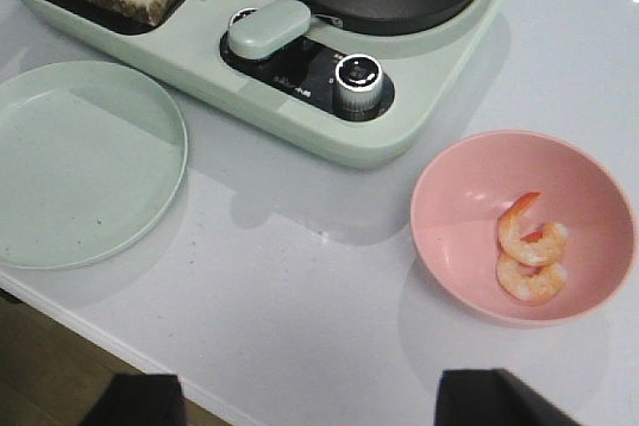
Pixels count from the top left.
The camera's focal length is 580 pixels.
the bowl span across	0.132 m
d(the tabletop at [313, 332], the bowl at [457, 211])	0.131 m
